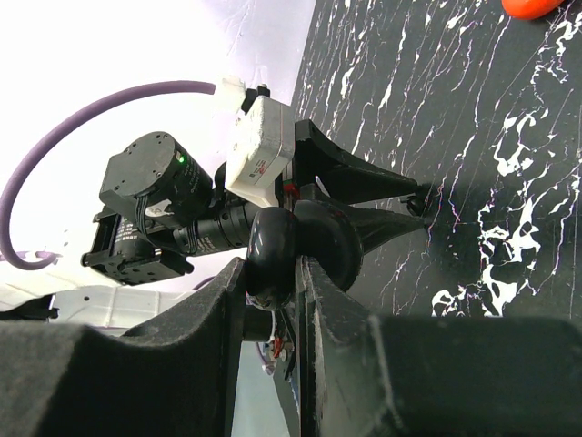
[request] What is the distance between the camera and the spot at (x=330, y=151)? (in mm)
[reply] roughly 279 mm
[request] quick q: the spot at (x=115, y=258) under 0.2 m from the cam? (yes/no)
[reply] no
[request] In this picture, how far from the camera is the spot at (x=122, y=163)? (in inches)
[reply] roughly 10.0 in
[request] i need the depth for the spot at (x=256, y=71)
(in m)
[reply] roughly 0.730 m
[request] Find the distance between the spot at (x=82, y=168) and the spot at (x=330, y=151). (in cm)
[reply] roughly 63.6 cm
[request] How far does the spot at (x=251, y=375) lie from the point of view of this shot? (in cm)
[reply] roughly 73.8 cm
